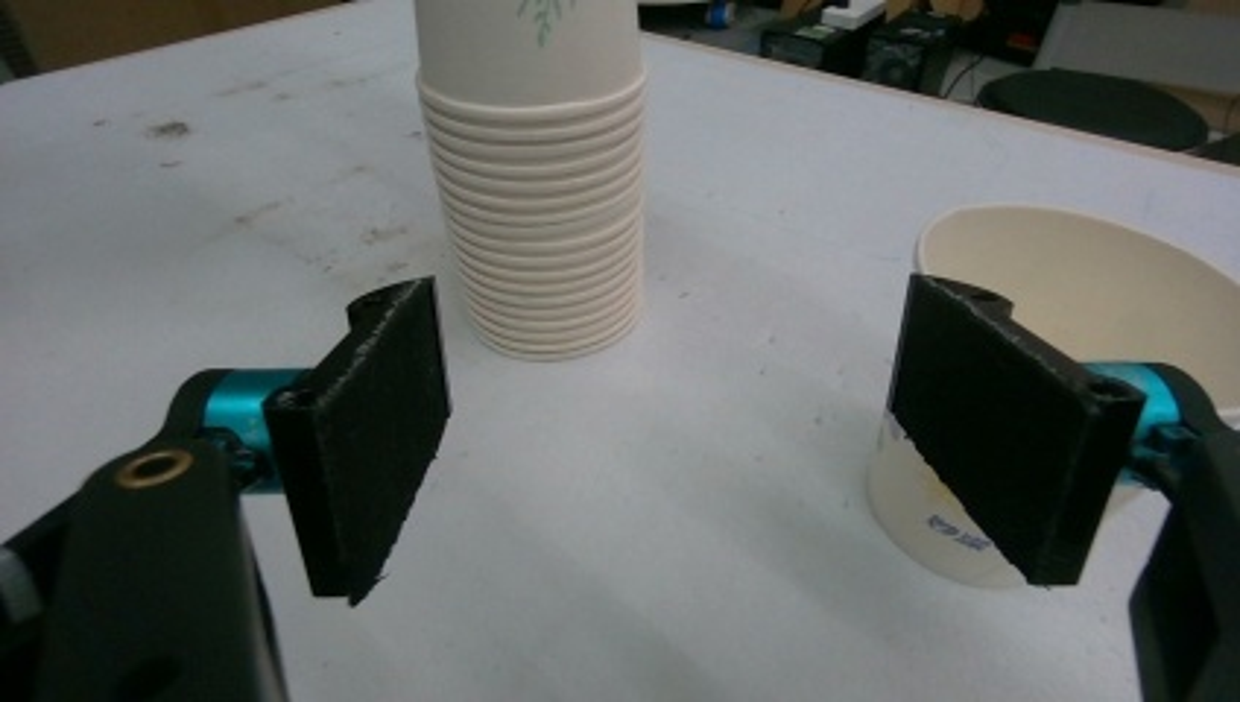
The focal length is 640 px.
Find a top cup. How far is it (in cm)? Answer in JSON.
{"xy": [519, 51], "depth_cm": 16.7}
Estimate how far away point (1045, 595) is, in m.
0.17
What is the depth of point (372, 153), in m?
0.37
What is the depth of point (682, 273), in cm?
27.8
